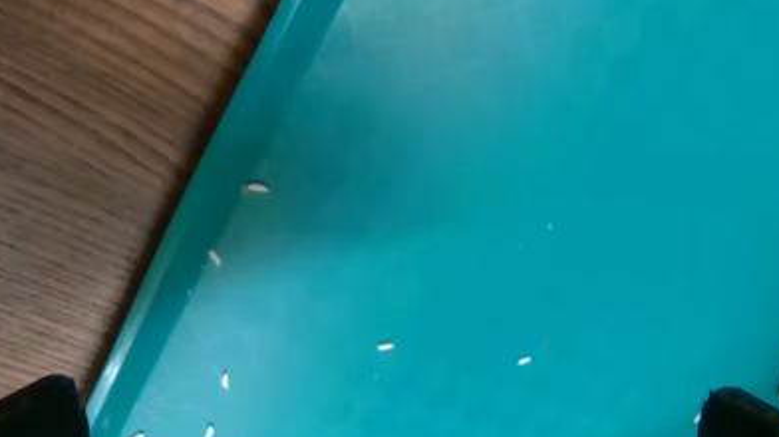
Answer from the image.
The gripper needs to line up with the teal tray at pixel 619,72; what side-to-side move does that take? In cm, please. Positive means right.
7.4

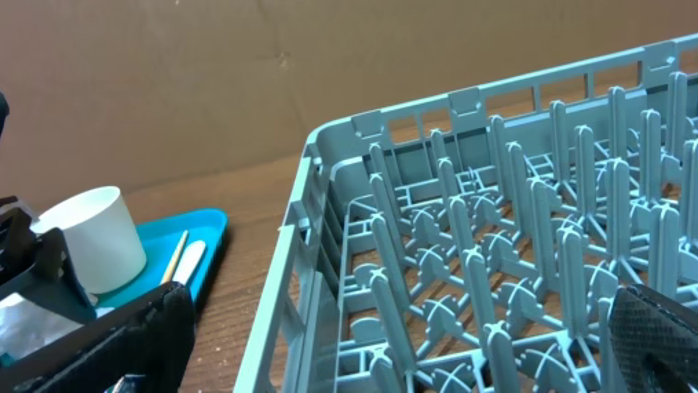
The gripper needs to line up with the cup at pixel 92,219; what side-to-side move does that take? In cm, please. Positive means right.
-27.4

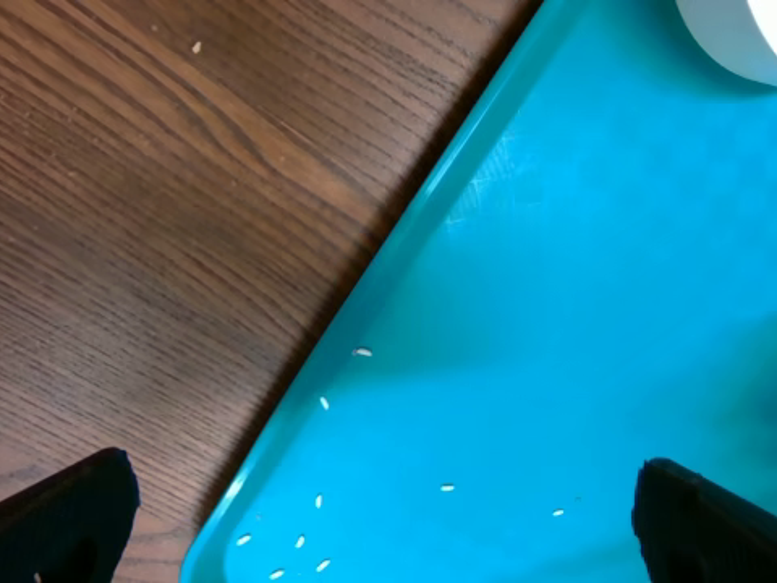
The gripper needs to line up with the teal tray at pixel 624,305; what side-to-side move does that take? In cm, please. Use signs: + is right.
9.6

